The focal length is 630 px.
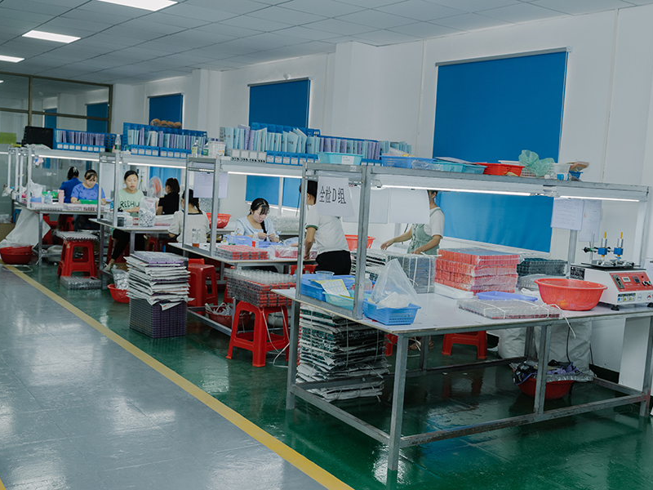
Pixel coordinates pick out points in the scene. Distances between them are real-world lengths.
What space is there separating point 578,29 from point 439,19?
1.43m

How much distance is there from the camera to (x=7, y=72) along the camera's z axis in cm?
1426

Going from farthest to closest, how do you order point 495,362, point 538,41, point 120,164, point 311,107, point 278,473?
point 311,107 > point 120,164 > point 538,41 > point 495,362 > point 278,473

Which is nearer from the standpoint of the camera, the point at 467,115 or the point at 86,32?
the point at 467,115

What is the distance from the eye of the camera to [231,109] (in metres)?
11.6

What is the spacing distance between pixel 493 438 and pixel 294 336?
149cm

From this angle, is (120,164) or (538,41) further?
(120,164)

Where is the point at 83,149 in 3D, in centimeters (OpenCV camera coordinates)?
(-386, -153, 1023)

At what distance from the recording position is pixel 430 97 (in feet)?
25.5

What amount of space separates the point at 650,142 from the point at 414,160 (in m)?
2.32

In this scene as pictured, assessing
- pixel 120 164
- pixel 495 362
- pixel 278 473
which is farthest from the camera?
pixel 120 164

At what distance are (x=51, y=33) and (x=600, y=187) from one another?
838 cm

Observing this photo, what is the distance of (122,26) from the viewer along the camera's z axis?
28.1 feet

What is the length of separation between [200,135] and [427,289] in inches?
244

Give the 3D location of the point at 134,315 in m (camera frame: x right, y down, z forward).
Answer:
(-1.88, 0.69, 6.26)

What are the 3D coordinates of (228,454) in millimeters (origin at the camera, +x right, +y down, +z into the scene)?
(-555, 1184, 3604)

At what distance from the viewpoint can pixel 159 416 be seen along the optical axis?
410 cm

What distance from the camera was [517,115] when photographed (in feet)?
21.9

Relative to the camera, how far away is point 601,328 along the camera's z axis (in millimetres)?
5712

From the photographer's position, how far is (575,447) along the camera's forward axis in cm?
406

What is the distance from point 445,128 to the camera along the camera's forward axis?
24.7 feet

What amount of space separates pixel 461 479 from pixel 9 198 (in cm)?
1319

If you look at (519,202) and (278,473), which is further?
(519,202)
